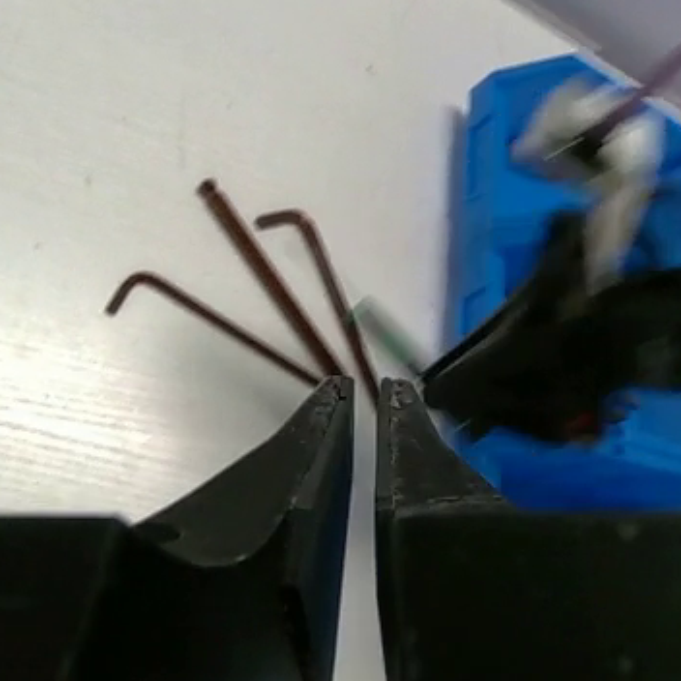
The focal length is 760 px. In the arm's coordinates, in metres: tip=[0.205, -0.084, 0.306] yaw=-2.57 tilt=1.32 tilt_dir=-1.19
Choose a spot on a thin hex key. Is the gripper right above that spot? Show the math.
Thin hex key: at (151, 281)
Where the gripper would land: (366, 394)
Gap right in the image ≈ 0.046 m, ignoring height (the point only appears left of the landing spot because of the viewpoint)
Gap up in the image ≈ 0.142 m
Image right, in the arm's axes = (cos(yaw), sin(yaw)) = (cos(-2.57), sin(-2.57)) = (-0.841, -0.541)
Image up, in the arm's axes = (-sin(yaw), cos(yaw)) = (0.541, -0.841)
Move = gap right × image right + gap up × image up = 0.046 × (-0.841, -0.541) + 0.142 × (0.541, -0.841) = (0.038, -0.144) m
Goal = tip + move = (0.205, -0.084) + (0.038, -0.144) = (0.243, -0.228) m
Distance to move = √(0.038² + (-0.144)²) = 0.149 m
Lined up (within 0.02 m)? 0.149 ≥ 0.02, so no
